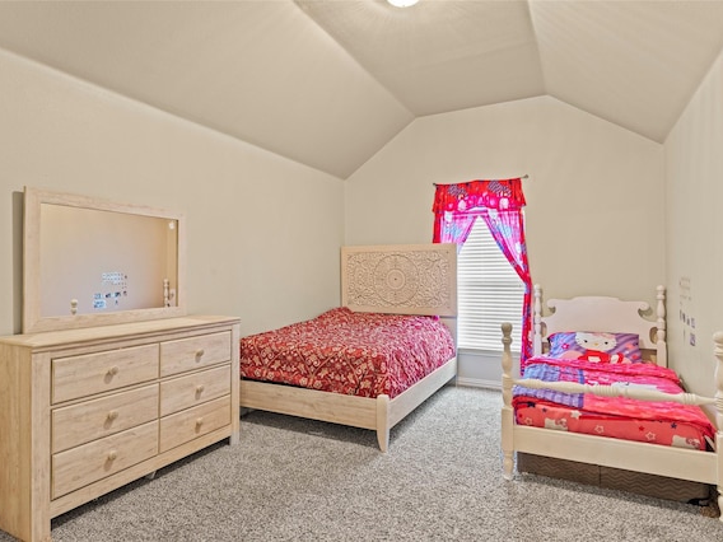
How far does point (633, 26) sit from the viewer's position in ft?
7.80

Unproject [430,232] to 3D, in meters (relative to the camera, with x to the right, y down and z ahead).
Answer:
(0.75, -0.42, 4.94)

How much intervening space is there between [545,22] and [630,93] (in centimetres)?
95

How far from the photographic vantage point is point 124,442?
2.35 m

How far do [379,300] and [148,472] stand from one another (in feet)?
9.97

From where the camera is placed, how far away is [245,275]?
12.7 feet

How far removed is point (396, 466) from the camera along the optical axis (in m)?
2.77

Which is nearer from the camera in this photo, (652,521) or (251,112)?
(652,521)

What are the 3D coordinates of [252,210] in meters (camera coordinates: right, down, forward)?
(-0.96, -0.53, 3.98)

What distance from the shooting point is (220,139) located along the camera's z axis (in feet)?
11.9

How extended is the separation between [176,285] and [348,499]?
1.85 meters

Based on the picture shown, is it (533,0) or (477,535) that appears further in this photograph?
(533,0)

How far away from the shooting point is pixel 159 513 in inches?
87.2

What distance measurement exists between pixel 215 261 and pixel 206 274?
0.14 metres

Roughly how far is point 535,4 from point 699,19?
0.86 metres

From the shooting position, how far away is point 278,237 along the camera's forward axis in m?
4.30

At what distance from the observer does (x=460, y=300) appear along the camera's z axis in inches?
193

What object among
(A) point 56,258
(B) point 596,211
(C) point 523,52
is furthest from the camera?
(B) point 596,211

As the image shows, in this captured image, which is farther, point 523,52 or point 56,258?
point 523,52

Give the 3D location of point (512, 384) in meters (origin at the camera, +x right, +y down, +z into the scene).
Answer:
(0.88, 0.66, 2.66)

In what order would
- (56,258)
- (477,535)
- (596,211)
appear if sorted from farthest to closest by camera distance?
(596,211), (56,258), (477,535)

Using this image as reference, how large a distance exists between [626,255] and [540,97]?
171 cm

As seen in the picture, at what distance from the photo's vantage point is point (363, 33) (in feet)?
10.4
